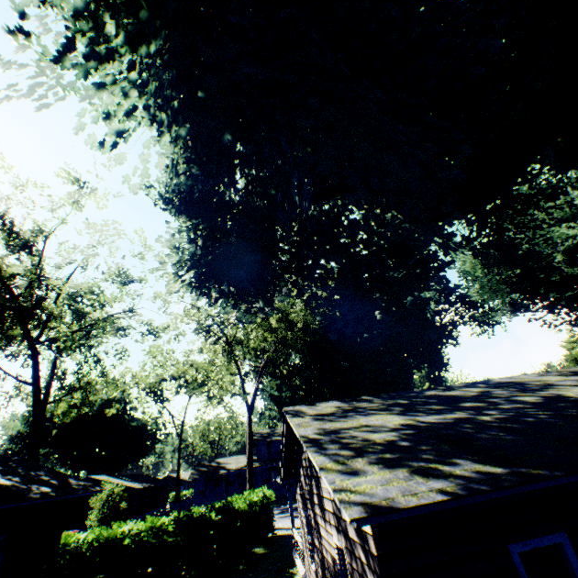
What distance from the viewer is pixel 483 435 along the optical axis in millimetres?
5581

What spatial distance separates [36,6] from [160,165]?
15.8 feet

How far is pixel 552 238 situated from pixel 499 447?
91.6 ft

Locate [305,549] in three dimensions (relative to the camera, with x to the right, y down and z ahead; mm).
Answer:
(630, 10274, 11663)

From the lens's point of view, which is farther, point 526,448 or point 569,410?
point 569,410

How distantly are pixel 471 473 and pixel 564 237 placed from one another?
27.9 meters

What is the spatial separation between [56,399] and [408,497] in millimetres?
24832

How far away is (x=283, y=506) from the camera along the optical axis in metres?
34.1

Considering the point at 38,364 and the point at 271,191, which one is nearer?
the point at 271,191

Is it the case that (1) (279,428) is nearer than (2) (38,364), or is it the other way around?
(2) (38,364)

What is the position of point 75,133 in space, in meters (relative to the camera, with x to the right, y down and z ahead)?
(-4.16, -3.04, 5.72)

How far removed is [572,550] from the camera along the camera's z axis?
179 inches

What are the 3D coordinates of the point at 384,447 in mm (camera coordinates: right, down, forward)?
(1800, 2967, 5528)

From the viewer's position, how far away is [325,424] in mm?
7541

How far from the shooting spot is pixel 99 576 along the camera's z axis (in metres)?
7.01

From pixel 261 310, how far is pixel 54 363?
19.3 m

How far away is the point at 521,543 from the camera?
4548mm

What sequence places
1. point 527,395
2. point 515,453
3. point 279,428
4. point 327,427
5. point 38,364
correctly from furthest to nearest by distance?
1. point 279,428
2. point 38,364
3. point 527,395
4. point 327,427
5. point 515,453

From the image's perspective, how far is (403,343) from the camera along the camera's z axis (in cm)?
4124

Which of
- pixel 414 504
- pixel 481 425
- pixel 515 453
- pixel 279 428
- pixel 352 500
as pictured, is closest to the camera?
pixel 414 504

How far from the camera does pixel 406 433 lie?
6.16m

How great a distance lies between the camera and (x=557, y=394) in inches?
315

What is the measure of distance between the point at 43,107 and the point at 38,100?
481 millimetres
